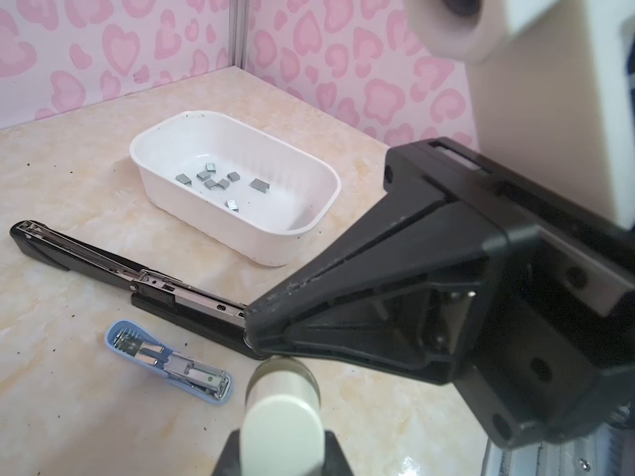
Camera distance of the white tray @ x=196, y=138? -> About 45.0cm
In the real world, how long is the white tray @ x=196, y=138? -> About 24.3cm
